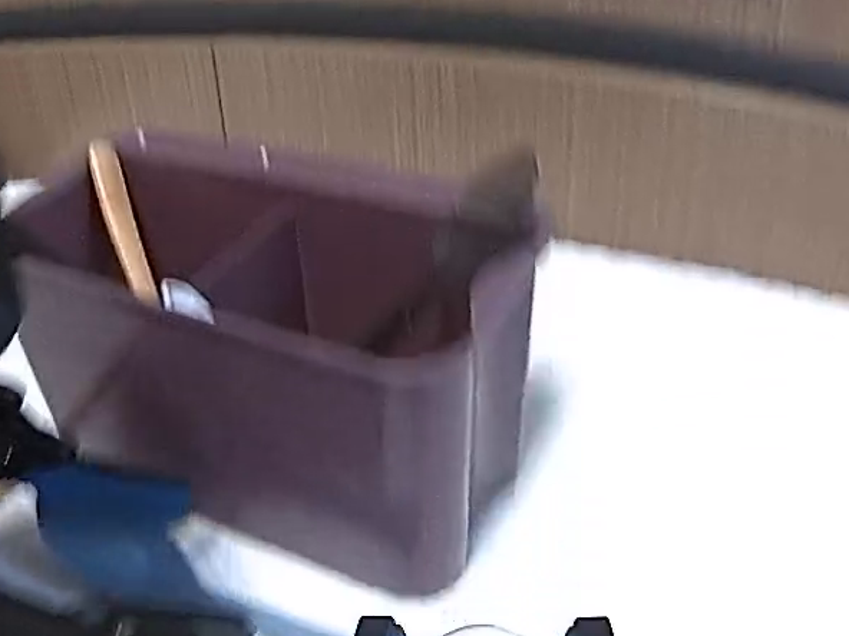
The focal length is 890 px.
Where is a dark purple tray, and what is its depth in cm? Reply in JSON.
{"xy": [357, 459], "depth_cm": 24.7}
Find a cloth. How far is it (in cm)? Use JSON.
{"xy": [740, 459], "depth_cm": 33.7}
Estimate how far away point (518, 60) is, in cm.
40.1
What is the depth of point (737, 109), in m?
0.381
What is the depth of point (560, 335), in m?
0.393
